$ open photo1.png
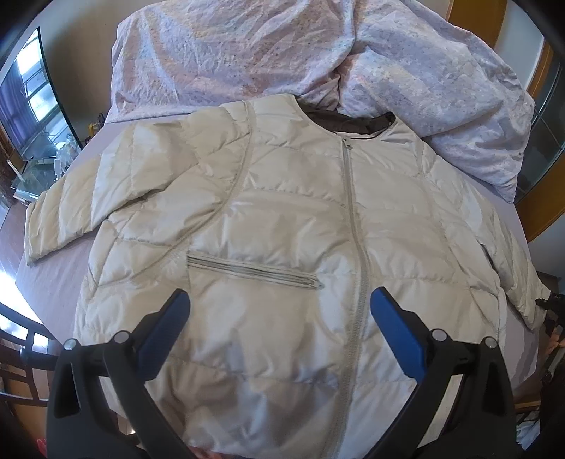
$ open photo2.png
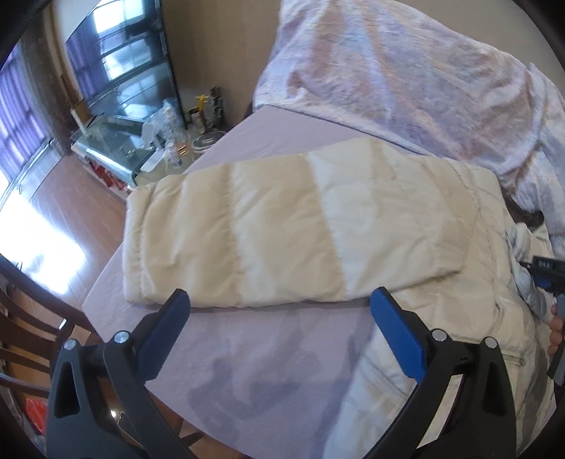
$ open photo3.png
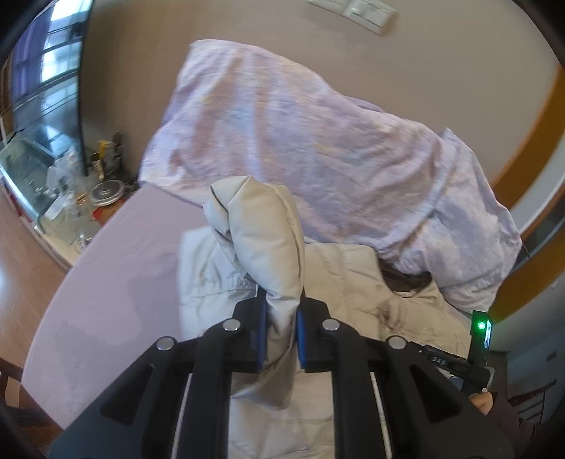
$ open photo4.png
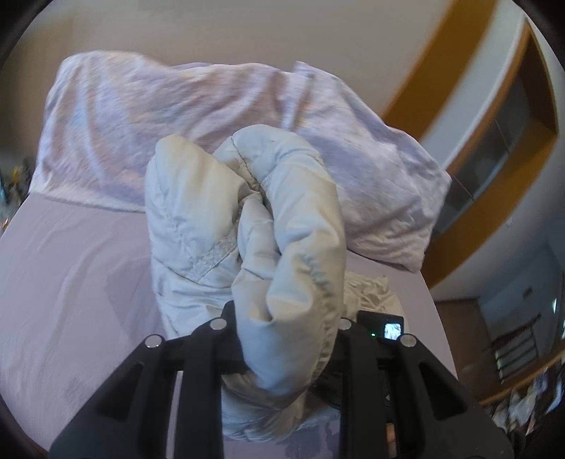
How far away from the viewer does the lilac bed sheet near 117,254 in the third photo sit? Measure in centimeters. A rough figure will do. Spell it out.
Twenty-five centimetres.
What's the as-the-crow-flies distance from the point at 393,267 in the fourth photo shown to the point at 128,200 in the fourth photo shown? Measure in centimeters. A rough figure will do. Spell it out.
Seventy centimetres.
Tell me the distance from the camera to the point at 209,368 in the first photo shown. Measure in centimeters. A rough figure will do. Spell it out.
Fourteen centimetres.
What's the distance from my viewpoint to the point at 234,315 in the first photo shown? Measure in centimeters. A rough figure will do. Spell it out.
Sixteen centimetres.
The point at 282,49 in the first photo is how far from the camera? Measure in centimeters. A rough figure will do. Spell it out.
Twenty-nine centimetres.
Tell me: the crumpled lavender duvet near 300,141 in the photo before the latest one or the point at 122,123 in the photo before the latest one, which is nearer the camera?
The crumpled lavender duvet near 300,141 in the photo before the latest one.
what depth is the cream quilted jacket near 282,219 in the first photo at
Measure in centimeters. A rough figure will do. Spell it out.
Twenty-one centimetres.
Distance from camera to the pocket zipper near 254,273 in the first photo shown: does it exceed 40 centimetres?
No.
